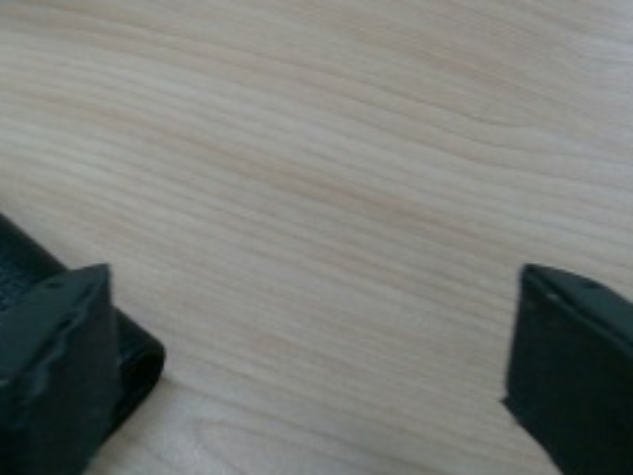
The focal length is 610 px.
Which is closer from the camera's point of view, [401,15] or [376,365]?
[376,365]

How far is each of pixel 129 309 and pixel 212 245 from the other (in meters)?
0.028

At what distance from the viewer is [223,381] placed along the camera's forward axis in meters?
0.136

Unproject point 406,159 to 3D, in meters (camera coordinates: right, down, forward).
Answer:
(0.026, -0.023, 0.185)

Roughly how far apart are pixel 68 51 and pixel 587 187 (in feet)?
0.559

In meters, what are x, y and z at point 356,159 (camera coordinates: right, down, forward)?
(0.011, -0.023, 0.182)

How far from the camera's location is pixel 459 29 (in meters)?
0.228

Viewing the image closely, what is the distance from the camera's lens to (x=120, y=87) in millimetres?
191

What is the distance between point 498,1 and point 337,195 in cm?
12.1

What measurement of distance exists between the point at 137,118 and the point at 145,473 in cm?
10.8

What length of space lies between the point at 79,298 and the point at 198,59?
0.140 metres

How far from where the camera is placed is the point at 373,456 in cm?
13.0

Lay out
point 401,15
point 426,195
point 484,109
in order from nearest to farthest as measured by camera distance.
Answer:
point 426,195, point 484,109, point 401,15

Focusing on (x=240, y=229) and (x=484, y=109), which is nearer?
(x=240, y=229)

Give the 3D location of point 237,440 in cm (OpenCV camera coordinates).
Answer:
(-1.7, 4.4, 12.8)

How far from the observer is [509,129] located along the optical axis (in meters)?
0.198

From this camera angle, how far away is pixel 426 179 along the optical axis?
0.593 ft

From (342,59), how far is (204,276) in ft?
0.324

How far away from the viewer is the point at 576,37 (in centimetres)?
23.1

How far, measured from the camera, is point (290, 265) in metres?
0.157

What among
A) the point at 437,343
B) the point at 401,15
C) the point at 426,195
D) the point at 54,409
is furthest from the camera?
the point at 401,15

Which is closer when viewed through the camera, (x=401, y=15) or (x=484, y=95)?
(x=484, y=95)

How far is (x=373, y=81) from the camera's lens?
0.672 ft
